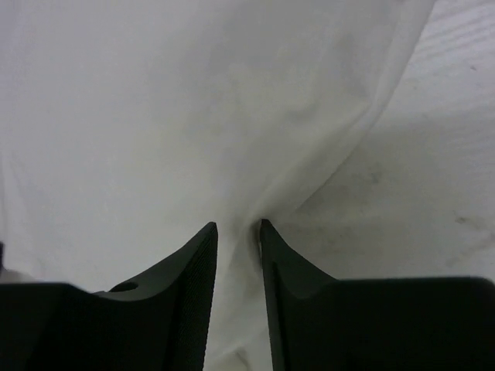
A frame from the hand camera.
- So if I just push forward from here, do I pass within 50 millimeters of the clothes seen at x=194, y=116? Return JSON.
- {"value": true}
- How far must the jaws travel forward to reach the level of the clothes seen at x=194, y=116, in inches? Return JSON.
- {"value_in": 2.2}
